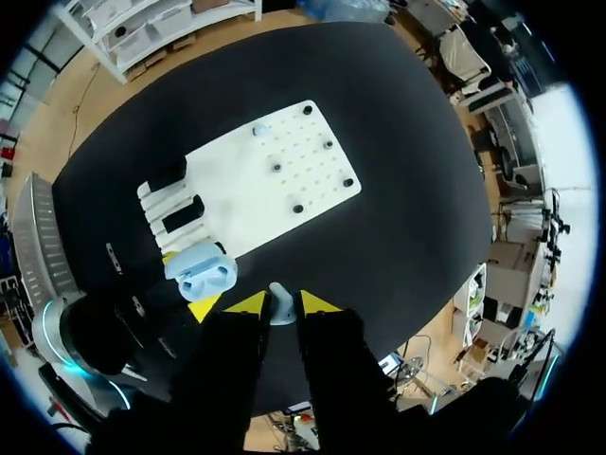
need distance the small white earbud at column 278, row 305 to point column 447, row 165 42.2 centimetres.
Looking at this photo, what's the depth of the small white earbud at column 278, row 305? 9.9 centimetres.
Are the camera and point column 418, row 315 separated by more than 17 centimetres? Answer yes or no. Yes.
